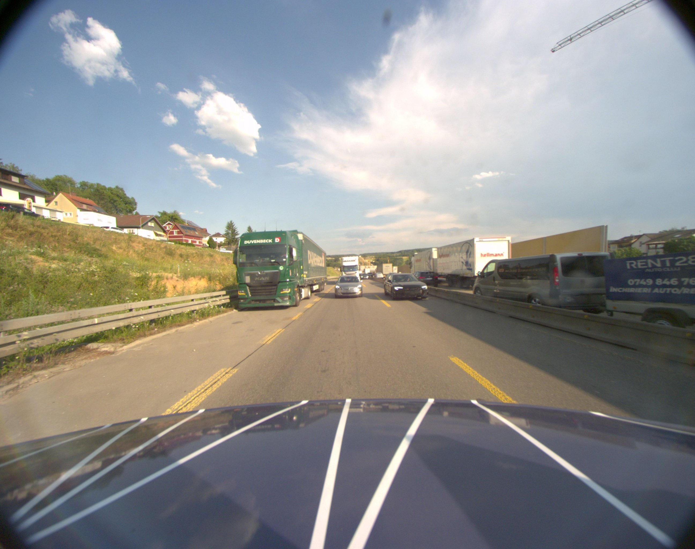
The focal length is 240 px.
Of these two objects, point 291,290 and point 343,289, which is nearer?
point 291,290

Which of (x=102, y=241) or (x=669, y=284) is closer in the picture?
(x=669, y=284)

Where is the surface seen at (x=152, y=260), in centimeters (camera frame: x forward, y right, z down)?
(3457, -2781, -239)

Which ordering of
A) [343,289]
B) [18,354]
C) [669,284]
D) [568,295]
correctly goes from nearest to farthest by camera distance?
[18,354]
[669,284]
[568,295]
[343,289]

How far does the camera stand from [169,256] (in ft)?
130

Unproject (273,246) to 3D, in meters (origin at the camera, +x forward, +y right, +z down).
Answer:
(10.84, -3.35, -1.37)

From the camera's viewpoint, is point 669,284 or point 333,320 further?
point 333,320

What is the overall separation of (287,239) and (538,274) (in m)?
9.51

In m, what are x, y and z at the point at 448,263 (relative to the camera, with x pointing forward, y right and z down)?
(21.62, 8.86, -1.23)

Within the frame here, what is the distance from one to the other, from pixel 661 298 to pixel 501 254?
13.0m

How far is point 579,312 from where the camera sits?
20.5 feet

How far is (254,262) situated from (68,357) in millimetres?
7145

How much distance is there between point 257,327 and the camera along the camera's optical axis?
811 centimetres

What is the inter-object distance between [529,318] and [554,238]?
62.9ft

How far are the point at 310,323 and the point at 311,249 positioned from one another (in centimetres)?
867

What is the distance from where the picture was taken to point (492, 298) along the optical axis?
9.97m

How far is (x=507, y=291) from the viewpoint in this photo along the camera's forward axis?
9001mm

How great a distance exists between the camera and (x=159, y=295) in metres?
12.0

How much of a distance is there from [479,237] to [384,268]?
48583 mm

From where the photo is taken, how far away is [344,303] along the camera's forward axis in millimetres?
13607

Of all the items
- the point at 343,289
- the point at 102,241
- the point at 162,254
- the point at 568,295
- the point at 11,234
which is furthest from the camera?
the point at 162,254

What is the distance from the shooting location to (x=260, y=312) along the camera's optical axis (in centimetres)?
1136

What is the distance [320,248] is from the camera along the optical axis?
21.6 metres
